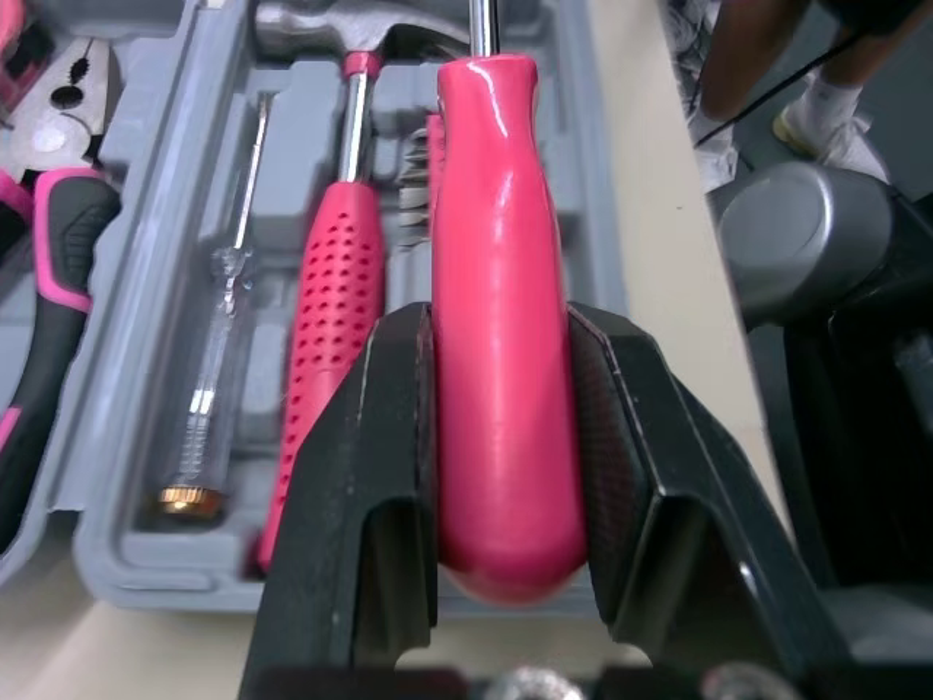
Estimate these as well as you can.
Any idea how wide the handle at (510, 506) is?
Looks like 20 millimetres.
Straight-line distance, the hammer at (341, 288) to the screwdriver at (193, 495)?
Around 57 millimetres, point to point.
